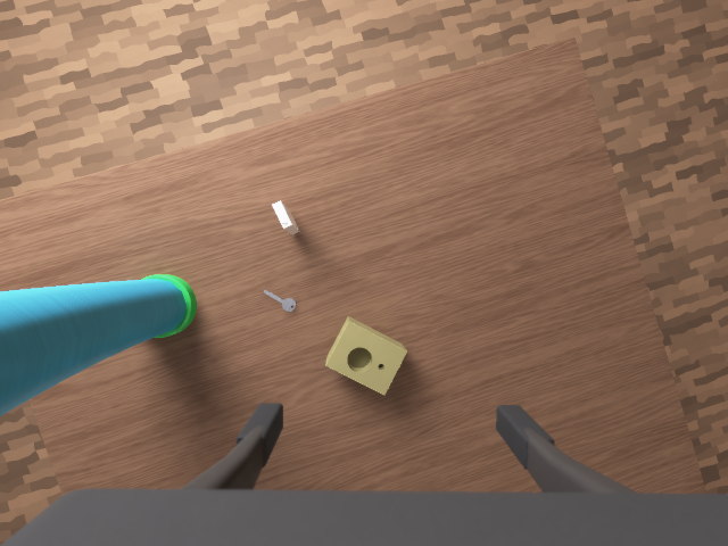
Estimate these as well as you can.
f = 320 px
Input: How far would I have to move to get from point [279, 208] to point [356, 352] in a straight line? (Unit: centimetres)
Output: 22.6 centimetres
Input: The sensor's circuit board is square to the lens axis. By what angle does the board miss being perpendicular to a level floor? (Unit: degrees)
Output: 86 deg
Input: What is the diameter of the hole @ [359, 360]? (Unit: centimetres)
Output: 3.5 centimetres
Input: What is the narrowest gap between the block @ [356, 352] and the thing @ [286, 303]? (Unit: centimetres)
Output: 7.7 centimetres
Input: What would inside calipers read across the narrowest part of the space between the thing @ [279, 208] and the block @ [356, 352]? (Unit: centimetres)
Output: 14.7 centimetres
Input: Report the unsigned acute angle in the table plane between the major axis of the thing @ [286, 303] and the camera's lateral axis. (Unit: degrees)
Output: 30 deg
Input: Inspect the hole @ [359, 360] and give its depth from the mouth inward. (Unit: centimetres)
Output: 2.0 centimetres
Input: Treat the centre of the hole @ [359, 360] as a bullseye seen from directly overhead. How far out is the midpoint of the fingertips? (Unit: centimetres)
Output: 6.8 centimetres
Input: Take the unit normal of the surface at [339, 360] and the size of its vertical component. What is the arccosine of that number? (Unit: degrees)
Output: 0 deg
